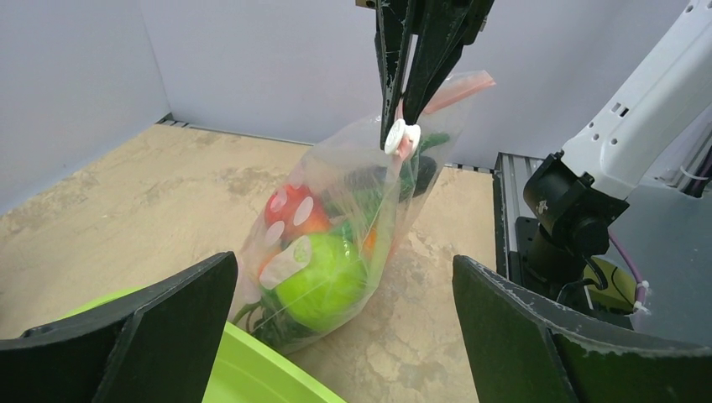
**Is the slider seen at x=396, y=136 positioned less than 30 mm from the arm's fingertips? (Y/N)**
N

